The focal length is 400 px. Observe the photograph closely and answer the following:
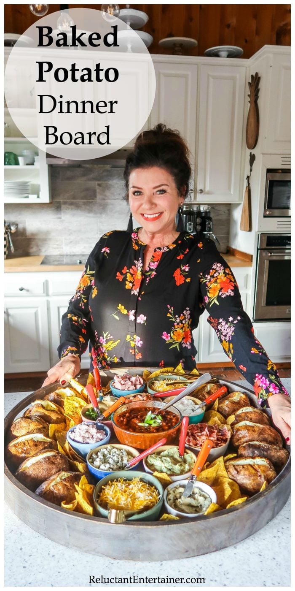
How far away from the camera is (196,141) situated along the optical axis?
2.99 metres

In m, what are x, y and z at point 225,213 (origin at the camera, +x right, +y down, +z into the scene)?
(0.67, -0.70, 3.46)

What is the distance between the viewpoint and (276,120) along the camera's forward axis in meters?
2.82

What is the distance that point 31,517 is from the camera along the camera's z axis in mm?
675

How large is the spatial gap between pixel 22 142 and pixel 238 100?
1.62 metres

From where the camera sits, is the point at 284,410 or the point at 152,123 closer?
the point at 284,410

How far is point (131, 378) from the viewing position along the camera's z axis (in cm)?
112

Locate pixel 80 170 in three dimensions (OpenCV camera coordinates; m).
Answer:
(-0.53, -0.99, 3.20)

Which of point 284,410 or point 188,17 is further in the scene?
point 188,17

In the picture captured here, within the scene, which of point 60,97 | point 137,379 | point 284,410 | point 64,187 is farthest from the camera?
point 64,187

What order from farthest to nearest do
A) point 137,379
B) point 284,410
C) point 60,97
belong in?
1. point 60,97
2. point 137,379
3. point 284,410

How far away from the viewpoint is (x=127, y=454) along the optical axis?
801mm

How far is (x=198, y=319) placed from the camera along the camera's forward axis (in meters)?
1.46

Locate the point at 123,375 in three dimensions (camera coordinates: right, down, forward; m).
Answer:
(-0.07, 0.23, 1.15)

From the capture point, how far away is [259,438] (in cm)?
83

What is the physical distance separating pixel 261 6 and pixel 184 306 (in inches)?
117

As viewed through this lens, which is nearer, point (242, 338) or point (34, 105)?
point (242, 338)

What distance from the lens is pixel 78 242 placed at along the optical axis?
10.9ft

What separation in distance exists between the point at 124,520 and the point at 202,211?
111 inches

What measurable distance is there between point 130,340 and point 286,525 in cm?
78

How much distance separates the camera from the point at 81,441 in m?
0.83

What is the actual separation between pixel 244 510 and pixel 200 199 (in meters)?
2.67

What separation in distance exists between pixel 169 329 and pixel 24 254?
224cm
